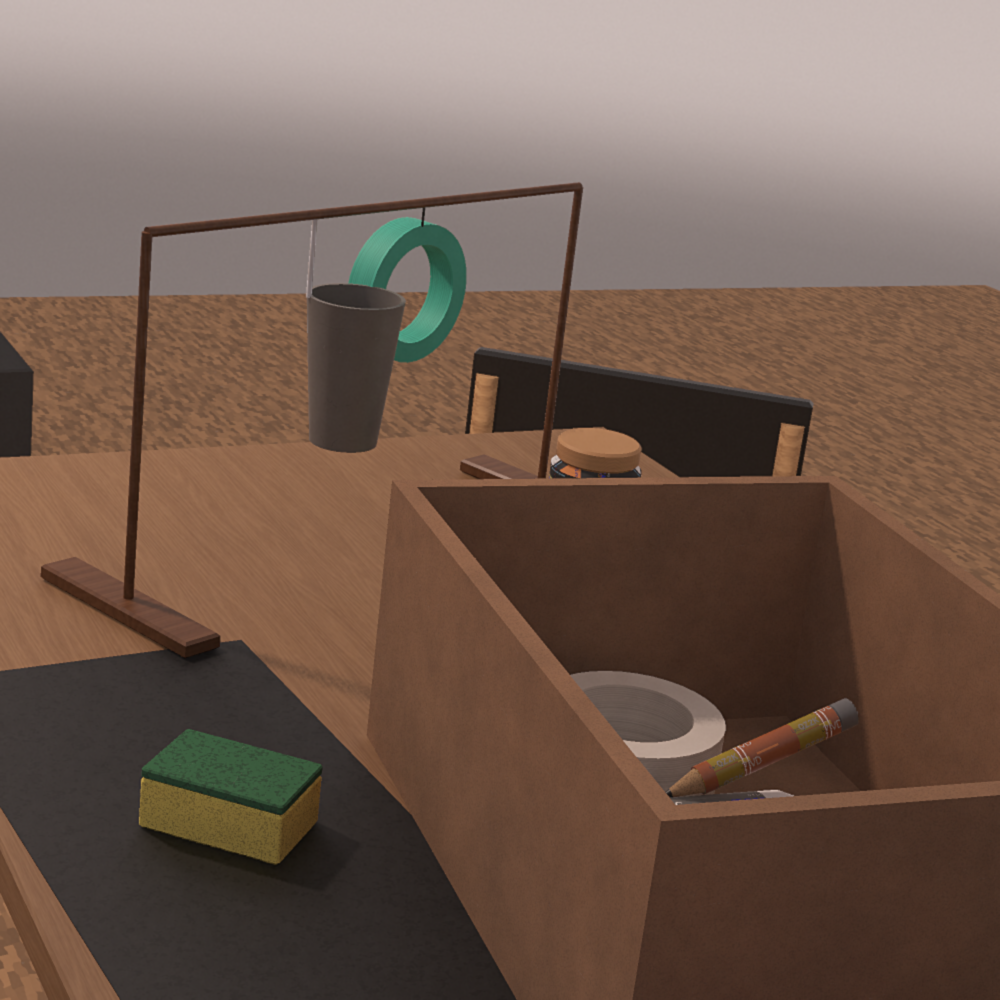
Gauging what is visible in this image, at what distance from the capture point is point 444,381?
5187 millimetres

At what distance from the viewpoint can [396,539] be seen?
1.135m

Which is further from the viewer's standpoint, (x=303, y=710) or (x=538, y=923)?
(x=303, y=710)

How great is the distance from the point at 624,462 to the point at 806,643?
213 millimetres

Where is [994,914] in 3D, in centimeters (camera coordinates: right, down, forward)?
(22.5, 18.8, 87.4)

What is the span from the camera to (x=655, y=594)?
1218 mm

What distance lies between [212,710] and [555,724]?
14.60 inches

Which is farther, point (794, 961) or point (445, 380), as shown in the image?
point (445, 380)

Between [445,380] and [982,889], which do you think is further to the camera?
[445,380]

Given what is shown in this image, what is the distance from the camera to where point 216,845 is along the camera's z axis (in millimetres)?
1052

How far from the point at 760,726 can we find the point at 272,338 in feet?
13.917

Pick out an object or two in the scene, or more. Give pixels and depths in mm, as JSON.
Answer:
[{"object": "marker", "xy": [767, 749], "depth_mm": 1075}, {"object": "cup", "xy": [350, 362], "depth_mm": 1362}]

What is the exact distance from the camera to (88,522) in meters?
1.478

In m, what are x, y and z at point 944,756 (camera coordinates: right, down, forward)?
(0.257, 0.148, 1.111)

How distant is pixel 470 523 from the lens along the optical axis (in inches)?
45.51

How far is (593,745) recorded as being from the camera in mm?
858

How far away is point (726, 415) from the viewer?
2346 mm

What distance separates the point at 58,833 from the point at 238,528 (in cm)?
47.9
